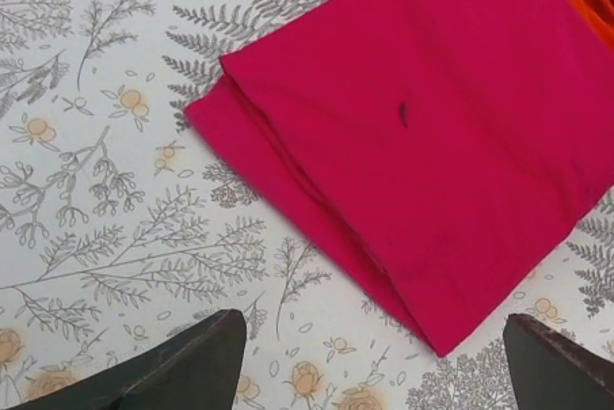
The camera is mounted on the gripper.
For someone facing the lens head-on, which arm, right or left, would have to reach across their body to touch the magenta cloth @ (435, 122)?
right
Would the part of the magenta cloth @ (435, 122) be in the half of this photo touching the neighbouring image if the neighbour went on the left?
no
